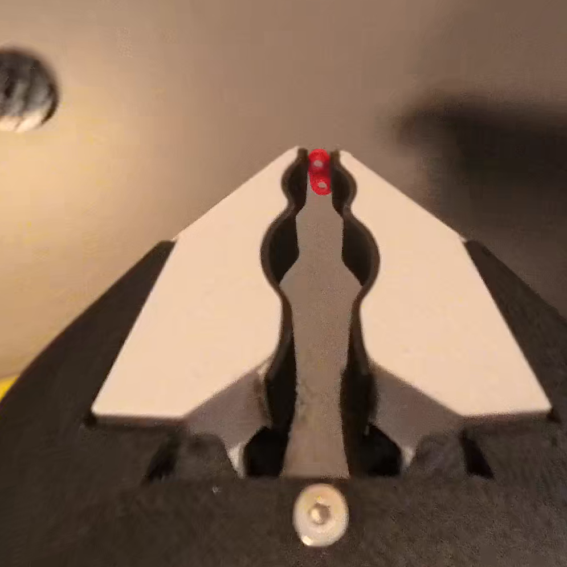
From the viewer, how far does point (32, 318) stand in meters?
0.235

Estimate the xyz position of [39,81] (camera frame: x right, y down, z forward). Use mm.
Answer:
(-99, -84, 184)

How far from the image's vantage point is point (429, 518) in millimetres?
54

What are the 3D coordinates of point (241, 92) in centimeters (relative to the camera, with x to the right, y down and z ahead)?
(-1.8, -8.1, 18.2)

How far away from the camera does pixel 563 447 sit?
0.062 meters

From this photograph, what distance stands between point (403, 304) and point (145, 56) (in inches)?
6.22

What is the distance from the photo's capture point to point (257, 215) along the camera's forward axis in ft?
0.340

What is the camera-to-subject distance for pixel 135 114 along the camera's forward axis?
0.190 m

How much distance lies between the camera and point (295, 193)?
117mm

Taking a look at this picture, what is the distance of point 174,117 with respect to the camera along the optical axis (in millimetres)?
189

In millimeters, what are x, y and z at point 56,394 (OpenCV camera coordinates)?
(-32, 15, 74)

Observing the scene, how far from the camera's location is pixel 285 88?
0.590ft

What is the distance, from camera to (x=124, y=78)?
0.184m
